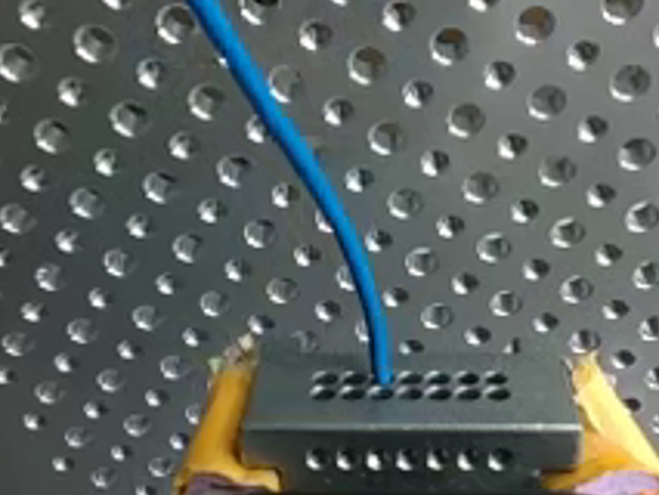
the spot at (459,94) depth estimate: 22.6 cm
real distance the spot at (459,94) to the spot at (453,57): 0.9 cm
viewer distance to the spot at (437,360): 12.5 cm
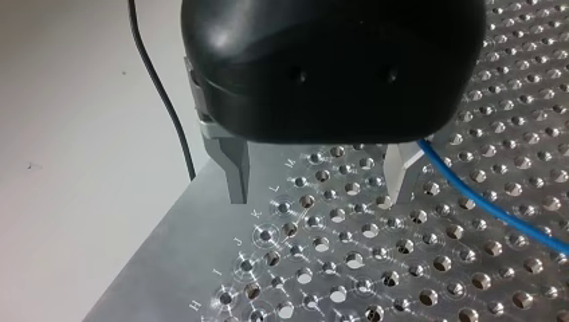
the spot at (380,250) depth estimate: 22.2 cm
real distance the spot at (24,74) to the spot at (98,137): 44.4 cm
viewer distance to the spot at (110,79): 129.9 cm
